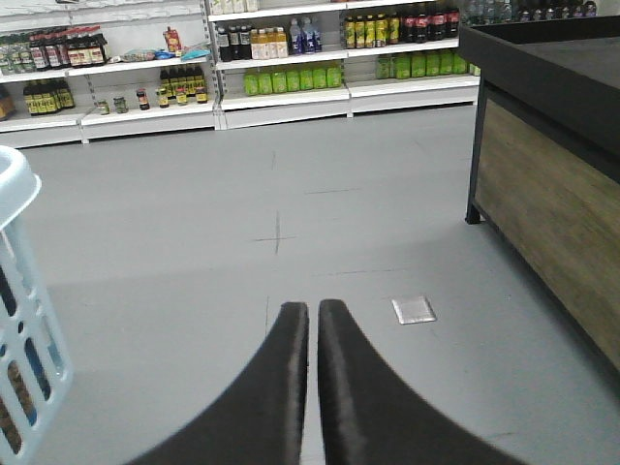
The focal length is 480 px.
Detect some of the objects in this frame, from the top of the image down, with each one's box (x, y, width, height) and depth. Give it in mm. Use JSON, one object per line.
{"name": "black display table", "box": [460, 16, 160, 353], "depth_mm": 1330}
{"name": "white store shelf", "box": [346, 39, 112, 19], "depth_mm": 3276}
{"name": "white store shelf", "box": [216, 46, 132, 25], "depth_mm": 3300}
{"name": "green bottle", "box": [440, 49, 13, 26], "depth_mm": 3456}
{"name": "green bottle", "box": [426, 50, 14, 27], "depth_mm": 3455}
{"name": "green bottle", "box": [411, 51, 15, 27], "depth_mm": 3464}
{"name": "green bottle", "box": [326, 62, 16, 26], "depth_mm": 3442}
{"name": "green bottle", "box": [286, 67, 14, 25], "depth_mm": 3446}
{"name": "green bottle", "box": [312, 67, 15, 22], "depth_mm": 3476}
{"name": "green bottle", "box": [299, 68, 15, 22], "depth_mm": 3478}
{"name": "green bottle", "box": [271, 69, 16, 24], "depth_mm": 3451}
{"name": "green bottle", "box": [244, 72, 15, 24], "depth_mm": 3431}
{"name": "white store shelf", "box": [347, 75, 133, 23], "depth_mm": 3438}
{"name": "white store shelf", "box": [220, 87, 130, 23], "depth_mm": 3447}
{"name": "small glass jar", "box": [137, 88, 13, 22], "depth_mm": 3352}
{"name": "small glass jar", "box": [113, 97, 15, 16], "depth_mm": 3339}
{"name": "small glass jar", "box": [96, 100, 13, 15], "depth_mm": 3377}
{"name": "white store shelf", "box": [80, 101, 133, 26], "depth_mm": 3330}

